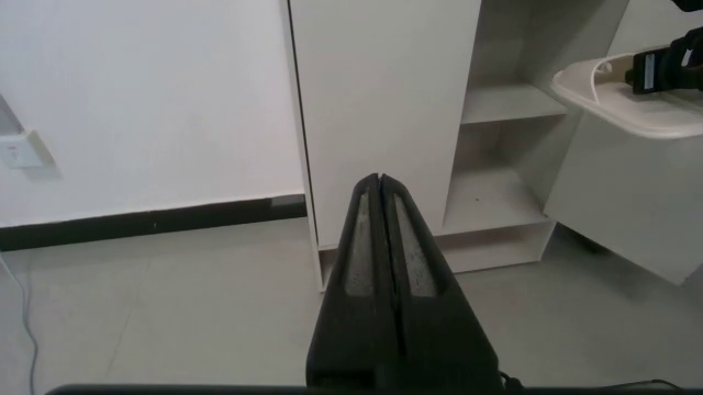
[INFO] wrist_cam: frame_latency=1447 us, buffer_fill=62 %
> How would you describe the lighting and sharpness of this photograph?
The scene is evenly lit with soft indoor light, and the image is slightly soft in detail.
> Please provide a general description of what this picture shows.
The picture shows a black gripper pointing towards a white cabinet with one side open to reveal empty shelves, while a pale tray-like object is held by another black gripper at the upper right.
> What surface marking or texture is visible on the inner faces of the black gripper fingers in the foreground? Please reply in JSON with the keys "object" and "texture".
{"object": "black gripper fingers", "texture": "grey, speckled elongated patches"}
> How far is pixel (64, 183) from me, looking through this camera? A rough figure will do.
0.71 meters, roughly.
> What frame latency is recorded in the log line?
1447 us
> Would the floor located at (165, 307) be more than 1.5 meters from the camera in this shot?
no
